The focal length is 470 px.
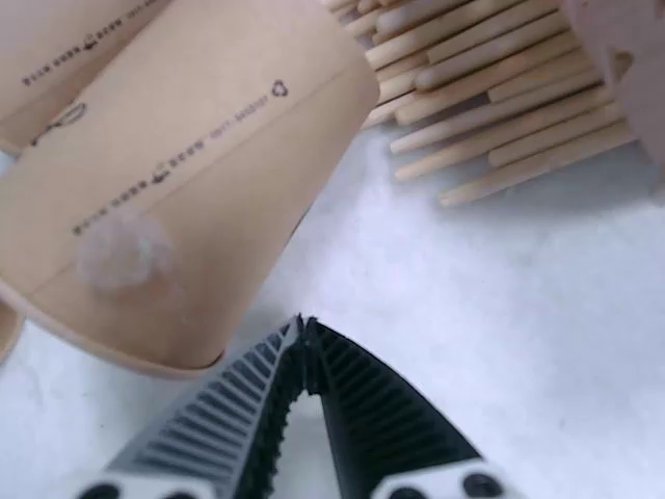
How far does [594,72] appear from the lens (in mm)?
126

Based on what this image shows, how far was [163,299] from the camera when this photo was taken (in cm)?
10.5

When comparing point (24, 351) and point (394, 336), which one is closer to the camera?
point (394, 336)

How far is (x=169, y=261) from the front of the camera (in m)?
0.102

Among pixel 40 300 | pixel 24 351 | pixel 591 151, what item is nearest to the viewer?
pixel 40 300

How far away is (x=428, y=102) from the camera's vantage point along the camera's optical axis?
0.452ft

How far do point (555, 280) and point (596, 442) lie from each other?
0.043 metres

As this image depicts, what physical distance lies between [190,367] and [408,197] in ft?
0.252

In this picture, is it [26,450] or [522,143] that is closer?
[522,143]

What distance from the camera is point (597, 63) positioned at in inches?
4.79

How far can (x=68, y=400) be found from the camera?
17.8 cm

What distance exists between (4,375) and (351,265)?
0.154m

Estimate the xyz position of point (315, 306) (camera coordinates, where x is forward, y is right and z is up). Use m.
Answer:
(0.148, -0.005, -0.018)

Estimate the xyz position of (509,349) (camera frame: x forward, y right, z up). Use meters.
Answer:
(0.128, 0.048, -0.027)

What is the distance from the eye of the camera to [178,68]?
100 millimetres

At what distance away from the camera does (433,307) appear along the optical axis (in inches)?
5.37

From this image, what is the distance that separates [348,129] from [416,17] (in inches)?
1.90

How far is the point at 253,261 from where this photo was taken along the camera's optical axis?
0.115 m

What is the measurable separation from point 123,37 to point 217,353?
0.300 feet

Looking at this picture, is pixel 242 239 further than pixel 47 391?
No

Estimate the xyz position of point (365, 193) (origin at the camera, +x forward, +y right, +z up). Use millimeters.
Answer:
(144, 10, 17)

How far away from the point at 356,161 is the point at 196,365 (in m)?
0.077

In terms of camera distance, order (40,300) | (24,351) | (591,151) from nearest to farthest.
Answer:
(40,300) < (591,151) < (24,351)
